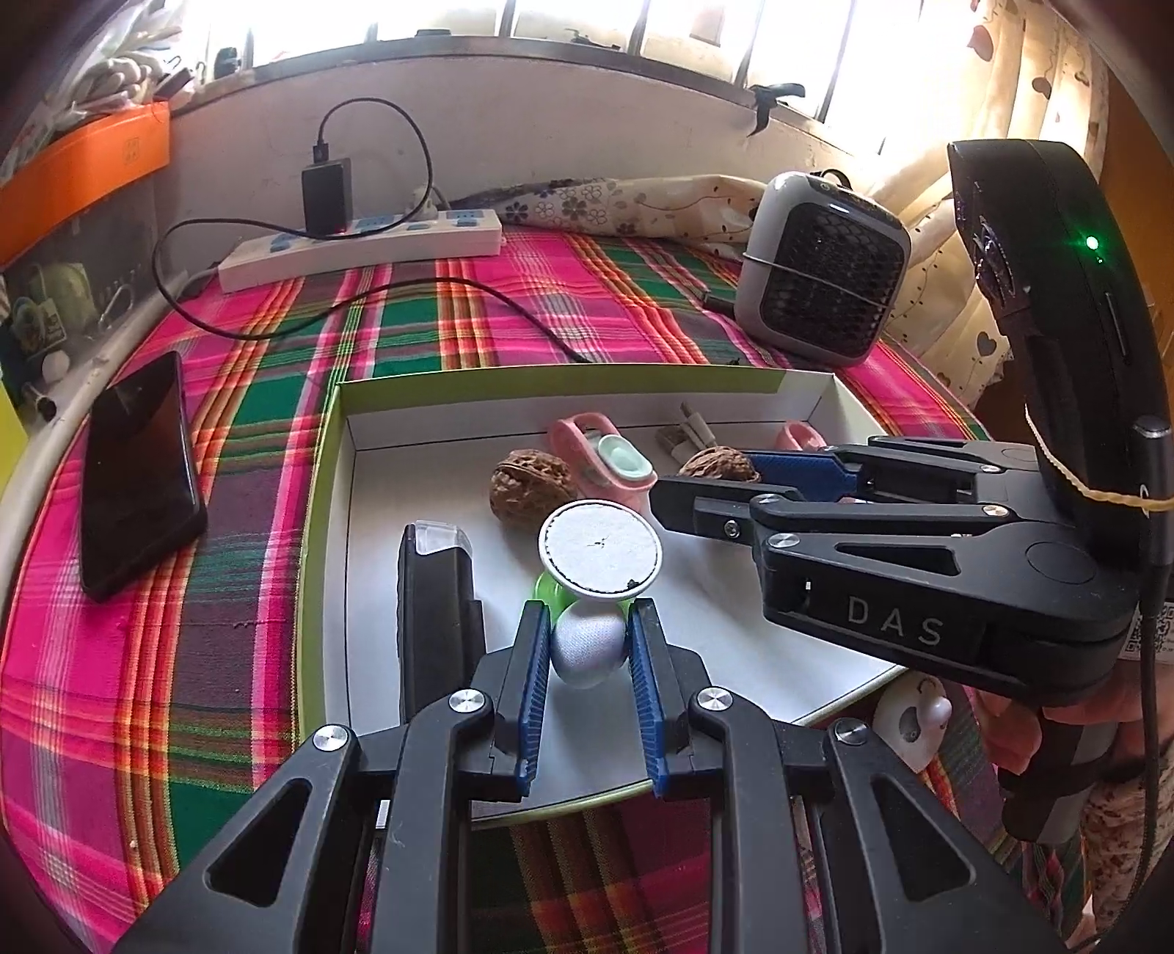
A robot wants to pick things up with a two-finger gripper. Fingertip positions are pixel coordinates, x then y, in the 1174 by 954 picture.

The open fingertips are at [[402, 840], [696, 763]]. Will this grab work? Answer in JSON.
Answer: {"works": true}

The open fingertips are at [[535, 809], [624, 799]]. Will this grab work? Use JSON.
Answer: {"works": false, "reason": "too_narrow"}

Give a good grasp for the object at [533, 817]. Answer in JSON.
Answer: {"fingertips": [[544, 765], [568, 855]]}

